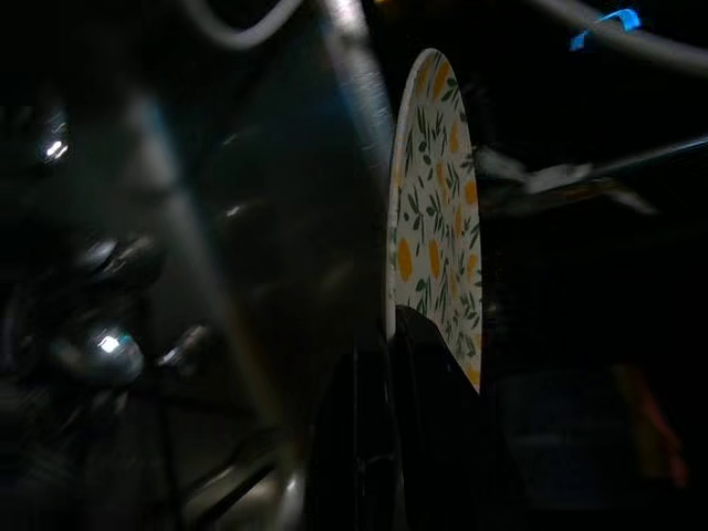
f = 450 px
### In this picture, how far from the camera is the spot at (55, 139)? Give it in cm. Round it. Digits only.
30

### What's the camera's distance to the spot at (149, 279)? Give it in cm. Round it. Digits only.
34

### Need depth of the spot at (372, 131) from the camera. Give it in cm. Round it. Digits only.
34

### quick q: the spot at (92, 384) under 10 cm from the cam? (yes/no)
no

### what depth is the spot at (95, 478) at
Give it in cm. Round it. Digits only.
27

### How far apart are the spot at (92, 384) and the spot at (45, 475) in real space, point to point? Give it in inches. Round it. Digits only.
2

